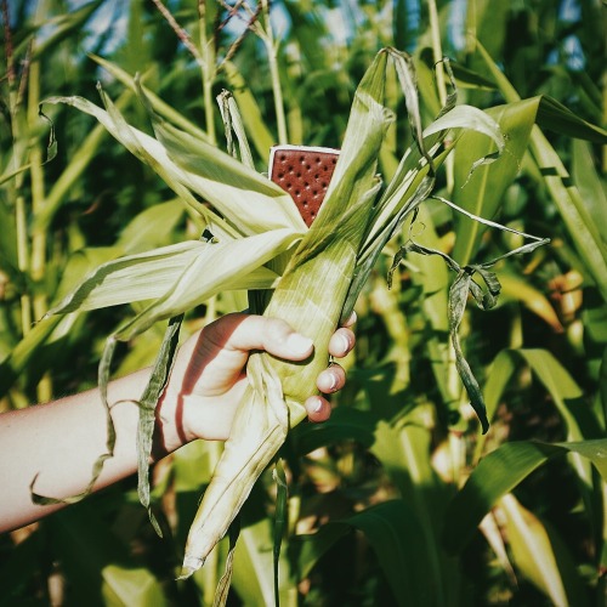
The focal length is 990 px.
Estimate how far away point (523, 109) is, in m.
0.707
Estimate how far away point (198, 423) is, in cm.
70.9
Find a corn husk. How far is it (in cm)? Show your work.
Pixel: (273, 260)
Opposite edges: (182, 573), (390, 49)
Apparent size = sqrt((390 - 182)^2 + (573 - 49)^2) = 564 px
Physical size ≈ 32.0 cm
Distance from the camera = focal length * physical size / apparent size = 990 * 32.0 / 564 = 56.2 cm
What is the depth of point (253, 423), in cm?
57.3
